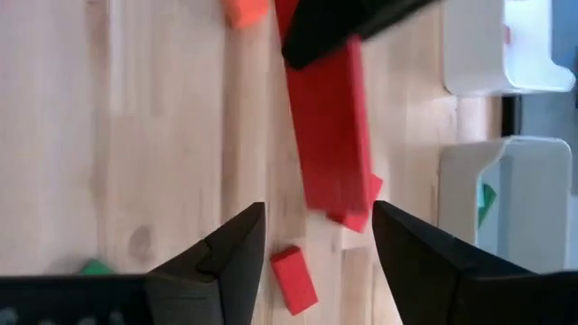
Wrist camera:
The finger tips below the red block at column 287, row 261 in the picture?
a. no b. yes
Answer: a. no
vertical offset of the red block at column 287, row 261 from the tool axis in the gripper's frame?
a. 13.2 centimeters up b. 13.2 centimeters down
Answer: b. 13.2 centimeters down
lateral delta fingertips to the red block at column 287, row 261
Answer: 1.8 centimeters left
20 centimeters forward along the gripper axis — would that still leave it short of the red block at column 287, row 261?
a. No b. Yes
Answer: a. No
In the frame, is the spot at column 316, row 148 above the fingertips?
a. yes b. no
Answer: a. yes
